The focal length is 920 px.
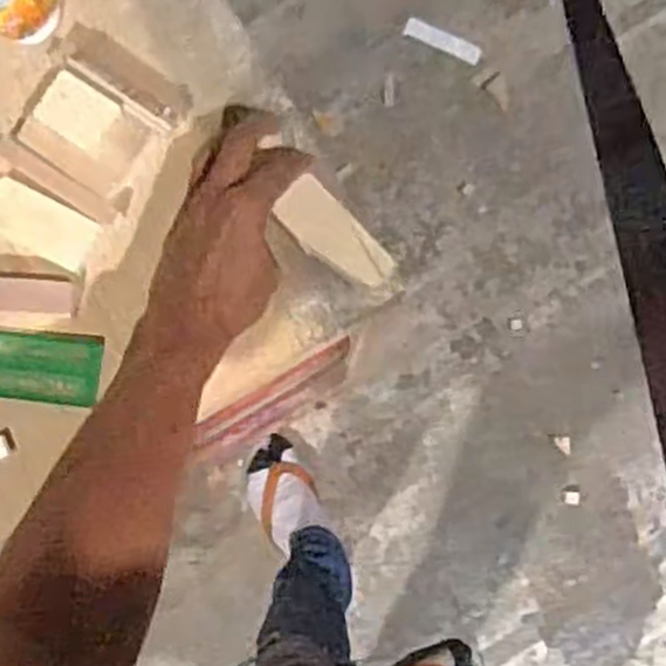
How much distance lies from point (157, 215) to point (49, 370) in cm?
12.9

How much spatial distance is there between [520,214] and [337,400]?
0.39 meters

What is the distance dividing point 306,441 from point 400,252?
1.060 feet

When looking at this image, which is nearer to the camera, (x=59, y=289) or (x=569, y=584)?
(x=59, y=289)

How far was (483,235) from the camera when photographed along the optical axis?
4.630 feet

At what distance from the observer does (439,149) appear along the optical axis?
1.43 meters

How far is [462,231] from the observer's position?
1.42 m

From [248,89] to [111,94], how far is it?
0.10 m

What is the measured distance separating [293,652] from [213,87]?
0.58 metres

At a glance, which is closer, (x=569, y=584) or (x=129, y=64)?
(x=129, y=64)

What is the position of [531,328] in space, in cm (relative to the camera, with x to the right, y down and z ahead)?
(29.1, -0.4, 138.7)

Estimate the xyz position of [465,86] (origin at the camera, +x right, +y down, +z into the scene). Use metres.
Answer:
(0.195, -0.371, 1.428)

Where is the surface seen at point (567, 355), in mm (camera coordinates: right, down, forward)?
(340, 35, 1377)

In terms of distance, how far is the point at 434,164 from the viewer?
4.703 ft

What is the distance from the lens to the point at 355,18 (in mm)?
1450

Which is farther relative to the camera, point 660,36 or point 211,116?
point 660,36

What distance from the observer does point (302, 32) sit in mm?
1448

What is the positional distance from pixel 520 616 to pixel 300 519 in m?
0.35

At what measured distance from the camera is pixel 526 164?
140.5 cm

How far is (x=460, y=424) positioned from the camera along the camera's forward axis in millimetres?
1379

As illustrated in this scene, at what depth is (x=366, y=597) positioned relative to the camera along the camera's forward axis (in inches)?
53.21
